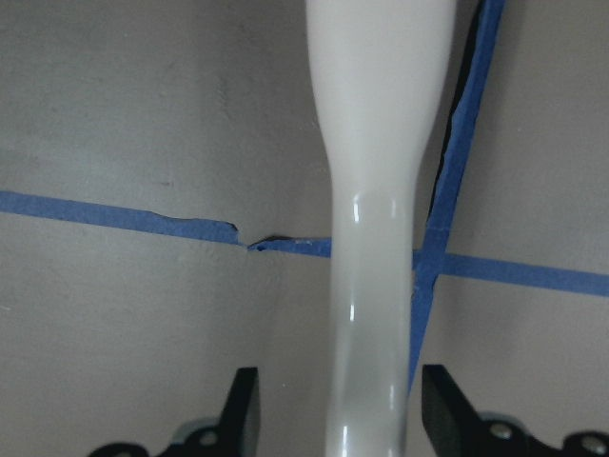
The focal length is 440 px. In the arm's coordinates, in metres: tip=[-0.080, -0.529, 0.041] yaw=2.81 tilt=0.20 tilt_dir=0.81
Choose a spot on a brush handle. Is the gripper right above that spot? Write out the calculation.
Brush handle: pixel (377, 52)
Spot straight below the gripper: (341, 326)
Gap right in the image ≈ 0.011 m
Gap up in the image ≈ 0.113 m
Image right, in the arm's axes = (cos(yaw), sin(yaw)) = (cos(2.81), sin(2.81)) = (-0.946, 0.326)
Image up, in the arm's axes = (-sin(yaw), cos(yaw)) = (-0.326, -0.946)
Move = gap right × image right + gap up × image up = 0.011 × (-0.946, 0.326) + 0.113 × (-0.326, -0.946) = (-0.047, -0.103) m
Target = tip + move = (-0.080, -0.529) + (-0.047, -0.103) = (-0.127, -0.632) m
Distance to move = √((-0.047)² + (-0.103)²) = 0.113 m
Lined up (within 0.02 m)? 0.113 ≥ 0.02, so no
